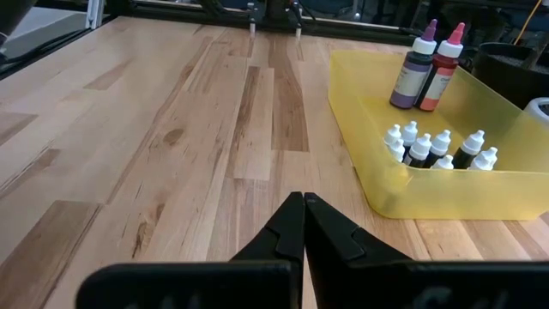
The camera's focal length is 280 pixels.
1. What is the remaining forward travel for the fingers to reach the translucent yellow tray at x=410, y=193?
4.2 inches
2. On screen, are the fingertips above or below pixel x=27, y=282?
above
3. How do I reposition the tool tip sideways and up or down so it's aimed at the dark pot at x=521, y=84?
10.6 inches to the right, 0.8 inches up
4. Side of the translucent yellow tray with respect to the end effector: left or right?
right
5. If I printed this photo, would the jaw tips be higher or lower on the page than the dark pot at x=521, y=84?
lower
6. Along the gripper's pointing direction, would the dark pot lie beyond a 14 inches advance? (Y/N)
N
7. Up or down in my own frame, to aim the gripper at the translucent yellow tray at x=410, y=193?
down
